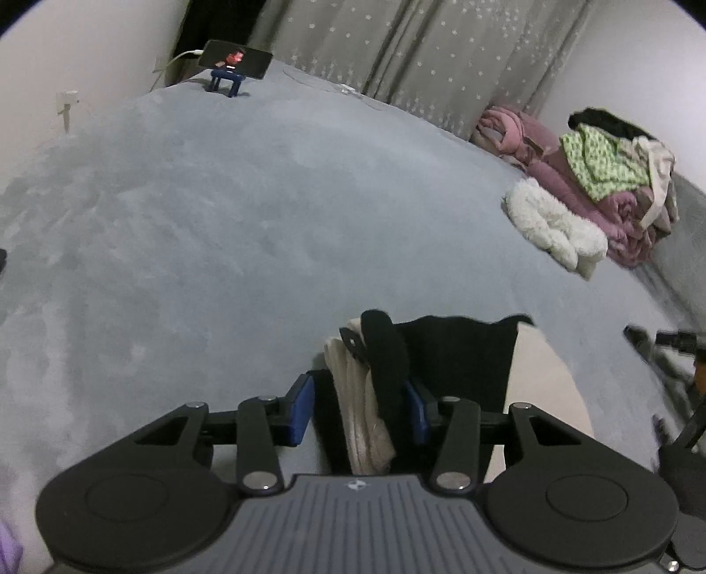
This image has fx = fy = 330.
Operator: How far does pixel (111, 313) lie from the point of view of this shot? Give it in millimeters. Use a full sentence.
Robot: The estimated depth of pixel (111, 313) from the camera is 148 mm.
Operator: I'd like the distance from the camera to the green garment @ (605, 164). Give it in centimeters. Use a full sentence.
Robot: The distance from the camera to the green garment @ (605, 164) is 105.4 cm.
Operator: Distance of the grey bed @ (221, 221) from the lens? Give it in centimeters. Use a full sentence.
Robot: The depth of the grey bed @ (221, 221) is 24.6 cm.
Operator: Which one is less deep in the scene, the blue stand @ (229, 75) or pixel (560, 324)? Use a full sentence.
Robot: Between the blue stand @ (229, 75) and pixel (560, 324), the lens is nearest to pixel (560, 324).
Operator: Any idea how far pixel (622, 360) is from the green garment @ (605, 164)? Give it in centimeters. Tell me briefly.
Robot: Straight-line distance, pixel (622, 360) to the green garment @ (605, 164): 117.1 cm.
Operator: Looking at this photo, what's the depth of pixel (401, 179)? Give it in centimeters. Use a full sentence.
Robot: Relative to the camera, pixel (401, 179) sits at a depth of 50.6 cm.
